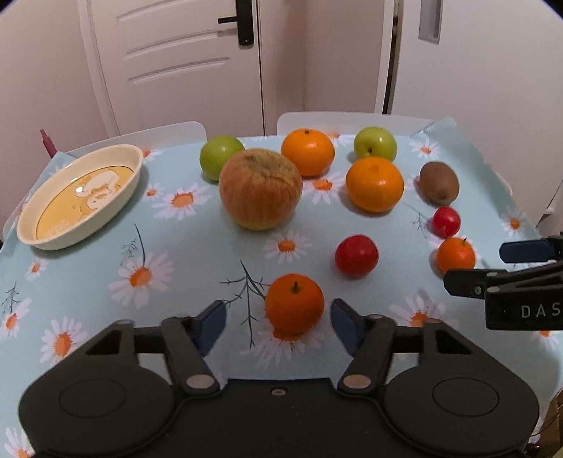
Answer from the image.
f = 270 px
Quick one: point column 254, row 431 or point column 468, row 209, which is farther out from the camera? point column 468, row 209
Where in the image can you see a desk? column 195, row 269
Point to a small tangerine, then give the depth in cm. column 294, row 305, 14 centimetres
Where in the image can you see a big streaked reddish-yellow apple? column 260, row 189
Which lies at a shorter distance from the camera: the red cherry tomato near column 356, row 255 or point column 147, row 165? red cherry tomato near column 356, row 255
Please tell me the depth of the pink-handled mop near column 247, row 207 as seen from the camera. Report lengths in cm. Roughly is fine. not in frame
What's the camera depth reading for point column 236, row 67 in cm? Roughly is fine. 101
